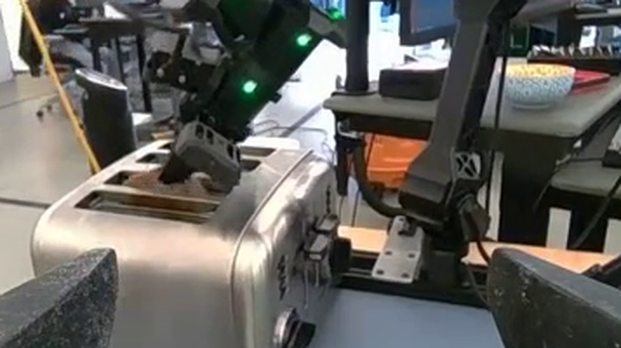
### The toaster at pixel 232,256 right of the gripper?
no

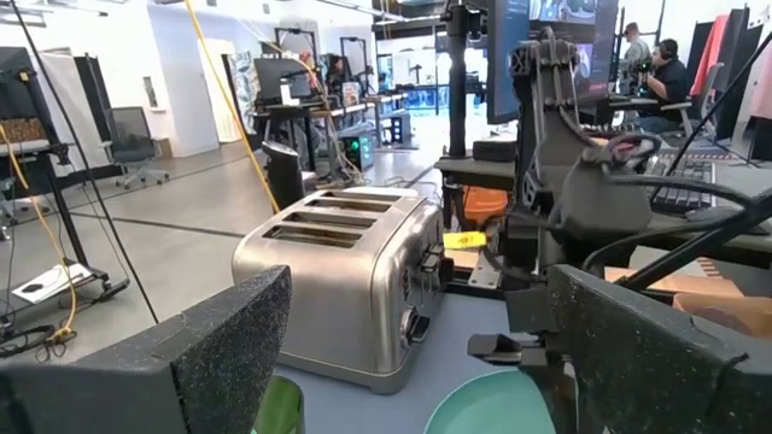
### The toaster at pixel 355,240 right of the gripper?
no

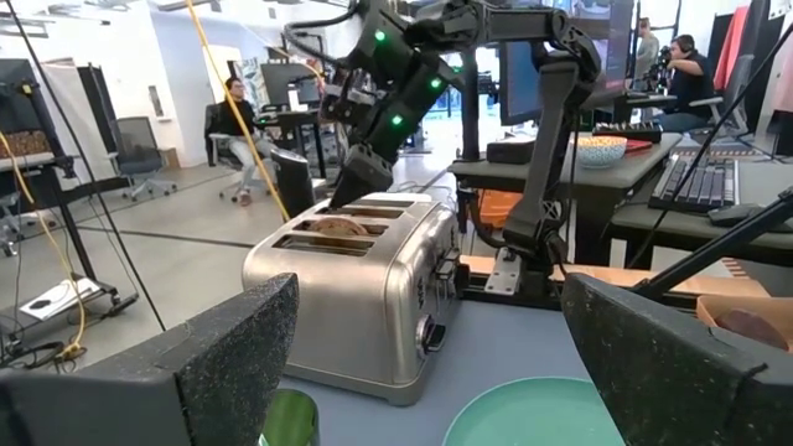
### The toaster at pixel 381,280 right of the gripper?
no

